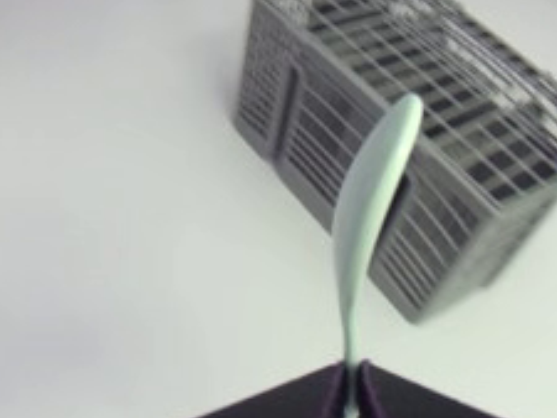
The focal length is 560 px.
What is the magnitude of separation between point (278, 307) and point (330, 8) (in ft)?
0.636

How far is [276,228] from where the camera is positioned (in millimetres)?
381

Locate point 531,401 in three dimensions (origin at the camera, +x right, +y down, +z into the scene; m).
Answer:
(0.159, 0.125, 0.320)

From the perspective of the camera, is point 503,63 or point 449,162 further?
point 503,63

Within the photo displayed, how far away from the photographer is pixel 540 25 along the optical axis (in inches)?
26.77

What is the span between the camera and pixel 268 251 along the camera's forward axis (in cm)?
36.7

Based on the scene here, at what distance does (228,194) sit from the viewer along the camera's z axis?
1.287 ft

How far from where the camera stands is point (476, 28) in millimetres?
370

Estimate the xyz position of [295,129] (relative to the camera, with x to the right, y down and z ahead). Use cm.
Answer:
(1.1, -5.2, 36.7)

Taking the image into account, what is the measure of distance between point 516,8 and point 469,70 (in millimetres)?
465

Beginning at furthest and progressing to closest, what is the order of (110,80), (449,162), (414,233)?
(110,80), (414,233), (449,162)

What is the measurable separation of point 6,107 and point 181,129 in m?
0.149

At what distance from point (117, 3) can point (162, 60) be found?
11.0cm

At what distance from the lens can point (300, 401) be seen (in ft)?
0.240

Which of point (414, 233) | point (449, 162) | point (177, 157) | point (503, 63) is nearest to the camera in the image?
point (449, 162)

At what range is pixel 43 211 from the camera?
35.8 cm

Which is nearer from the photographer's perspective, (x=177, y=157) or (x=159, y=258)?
(x=159, y=258)

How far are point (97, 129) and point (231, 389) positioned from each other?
0.225 m

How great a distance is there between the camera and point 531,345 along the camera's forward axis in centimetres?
35.0

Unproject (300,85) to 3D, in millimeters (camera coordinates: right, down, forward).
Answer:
(13, -77, 343)

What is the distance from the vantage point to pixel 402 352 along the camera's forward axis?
333mm

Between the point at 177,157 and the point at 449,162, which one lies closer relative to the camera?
the point at 449,162

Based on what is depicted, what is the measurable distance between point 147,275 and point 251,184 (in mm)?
105
